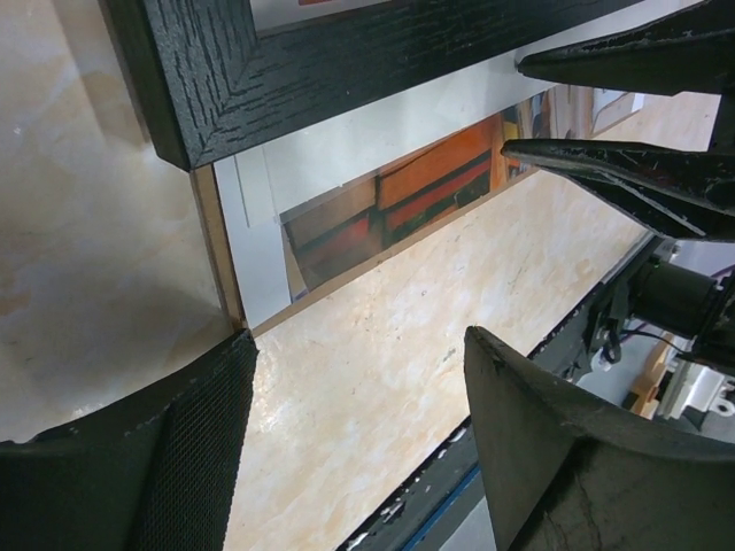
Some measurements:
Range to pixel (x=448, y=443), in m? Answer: I'd say 0.323 m.
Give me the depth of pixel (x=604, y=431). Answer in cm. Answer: Depth: 7.5 cm.
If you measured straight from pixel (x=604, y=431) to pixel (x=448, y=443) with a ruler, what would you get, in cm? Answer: My estimate is 26.3 cm.
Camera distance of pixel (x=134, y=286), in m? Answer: The camera is 0.119 m from pixel (x=134, y=286).
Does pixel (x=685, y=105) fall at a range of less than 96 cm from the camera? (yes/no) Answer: yes
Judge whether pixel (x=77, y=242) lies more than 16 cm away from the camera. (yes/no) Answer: no
